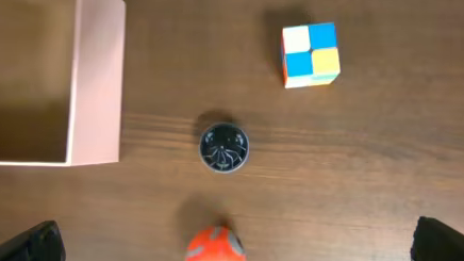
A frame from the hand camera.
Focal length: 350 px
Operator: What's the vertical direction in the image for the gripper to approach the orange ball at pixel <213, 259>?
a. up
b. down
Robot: b
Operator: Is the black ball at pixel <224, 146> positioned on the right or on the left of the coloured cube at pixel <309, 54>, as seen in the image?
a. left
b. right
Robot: a
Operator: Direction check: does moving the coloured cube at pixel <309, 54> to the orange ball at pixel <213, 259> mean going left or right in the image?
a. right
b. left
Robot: b
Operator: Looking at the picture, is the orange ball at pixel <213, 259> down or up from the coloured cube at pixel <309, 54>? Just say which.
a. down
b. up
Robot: a
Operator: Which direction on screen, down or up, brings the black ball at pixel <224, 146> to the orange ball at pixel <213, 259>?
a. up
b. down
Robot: b
